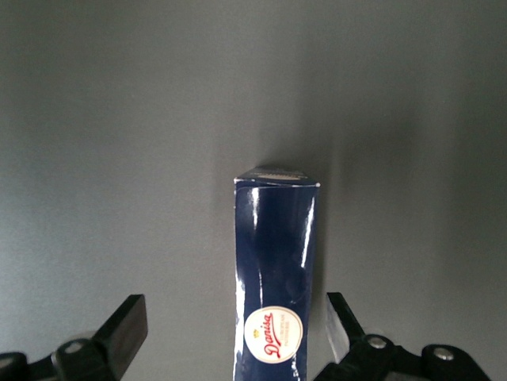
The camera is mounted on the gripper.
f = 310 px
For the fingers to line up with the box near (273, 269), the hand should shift 2.1 centimeters right.
